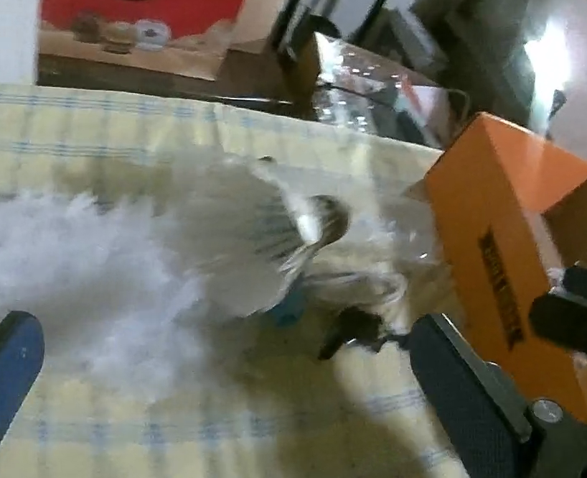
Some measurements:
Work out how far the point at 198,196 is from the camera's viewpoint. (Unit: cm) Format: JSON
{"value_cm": 19.8}

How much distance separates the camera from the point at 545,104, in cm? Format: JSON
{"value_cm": 67.9}

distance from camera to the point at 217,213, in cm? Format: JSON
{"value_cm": 19.3}

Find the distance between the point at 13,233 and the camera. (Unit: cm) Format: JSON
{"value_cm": 16.9}

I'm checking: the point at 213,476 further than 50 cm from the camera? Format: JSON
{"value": false}

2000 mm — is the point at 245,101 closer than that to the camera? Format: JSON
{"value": true}

